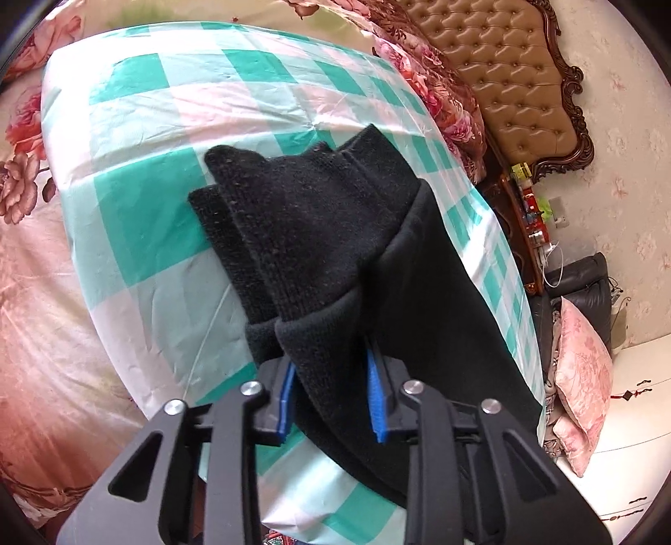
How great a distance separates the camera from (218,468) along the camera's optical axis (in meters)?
0.044

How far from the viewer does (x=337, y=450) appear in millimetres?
121

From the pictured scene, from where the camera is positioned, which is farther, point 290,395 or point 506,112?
point 506,112

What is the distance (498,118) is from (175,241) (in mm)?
1503

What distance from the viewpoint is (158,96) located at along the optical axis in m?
0.099

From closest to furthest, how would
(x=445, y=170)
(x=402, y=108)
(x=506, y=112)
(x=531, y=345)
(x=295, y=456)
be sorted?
(x=295, y=456), (x=402, y=108), (x=445, y=170), (x=531, y=345), (x=506, y=112)

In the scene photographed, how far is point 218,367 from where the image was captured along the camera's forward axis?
0.340ft

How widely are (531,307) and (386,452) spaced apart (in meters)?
1.182

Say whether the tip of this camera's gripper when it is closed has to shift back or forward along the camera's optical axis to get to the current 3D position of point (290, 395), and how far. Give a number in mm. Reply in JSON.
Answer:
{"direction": "back", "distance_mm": 49}

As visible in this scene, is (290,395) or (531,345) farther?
(531,345)

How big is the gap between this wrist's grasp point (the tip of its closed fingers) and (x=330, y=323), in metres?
0.032

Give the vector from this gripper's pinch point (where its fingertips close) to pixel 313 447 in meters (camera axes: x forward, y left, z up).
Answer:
(-0.003, 0.012, -0.066)

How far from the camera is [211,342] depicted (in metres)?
0.104

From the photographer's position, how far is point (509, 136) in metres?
0.981

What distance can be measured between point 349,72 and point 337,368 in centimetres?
33.2

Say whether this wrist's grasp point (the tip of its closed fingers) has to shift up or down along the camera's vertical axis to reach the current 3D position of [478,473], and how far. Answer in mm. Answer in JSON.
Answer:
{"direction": "down", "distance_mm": 20}

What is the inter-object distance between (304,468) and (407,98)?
1.685ft

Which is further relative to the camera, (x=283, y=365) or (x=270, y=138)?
(x=270, y=138)

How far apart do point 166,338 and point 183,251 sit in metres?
0.039

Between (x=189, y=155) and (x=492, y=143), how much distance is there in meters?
1.446

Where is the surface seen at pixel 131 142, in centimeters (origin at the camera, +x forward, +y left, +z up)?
(8.8, 10.3, 6.8)

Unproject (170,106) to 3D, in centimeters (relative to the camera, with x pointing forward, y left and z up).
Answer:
(10.4, 9.6, 9.9)

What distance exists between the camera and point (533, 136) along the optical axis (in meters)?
0.890

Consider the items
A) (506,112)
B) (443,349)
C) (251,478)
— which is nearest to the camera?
(251,478)

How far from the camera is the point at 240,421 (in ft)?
0.198

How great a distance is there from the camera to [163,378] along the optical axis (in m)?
0.085

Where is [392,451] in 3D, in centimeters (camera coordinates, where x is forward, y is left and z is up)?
(12.3, -3.3, -10.2)
